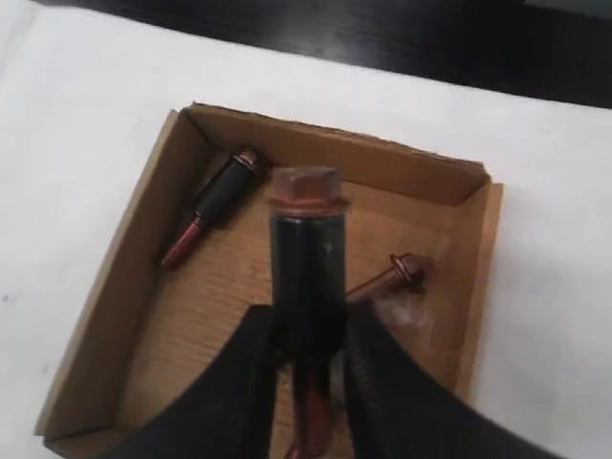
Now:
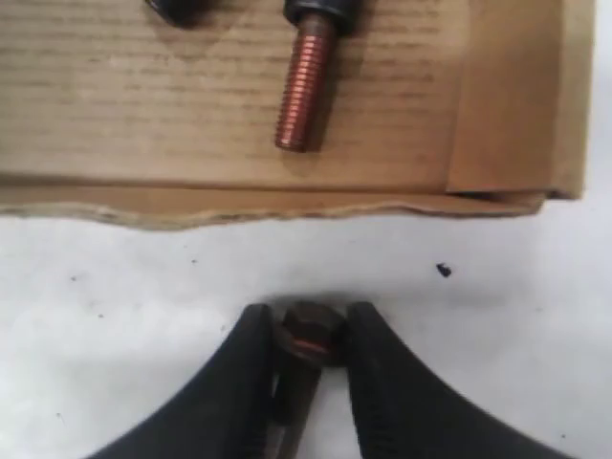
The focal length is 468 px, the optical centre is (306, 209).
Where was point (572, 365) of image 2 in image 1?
out of view
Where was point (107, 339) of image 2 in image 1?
out of view
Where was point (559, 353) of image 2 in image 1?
out of view
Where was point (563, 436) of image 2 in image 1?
out of view
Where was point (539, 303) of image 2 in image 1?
out of view
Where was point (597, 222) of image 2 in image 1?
out of view
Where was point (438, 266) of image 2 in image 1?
out of view
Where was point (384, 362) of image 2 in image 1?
on the gripper
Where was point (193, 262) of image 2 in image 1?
out of view
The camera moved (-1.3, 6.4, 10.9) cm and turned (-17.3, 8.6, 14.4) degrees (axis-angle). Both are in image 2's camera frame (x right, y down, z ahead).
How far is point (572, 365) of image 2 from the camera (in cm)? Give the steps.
In image 1: out of view, so can't triangulate
Depth ~ 13.0 cm
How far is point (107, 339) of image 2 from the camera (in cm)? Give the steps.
In image 1: out of view, so can't triangulate
Depth ~ 12.8 cm
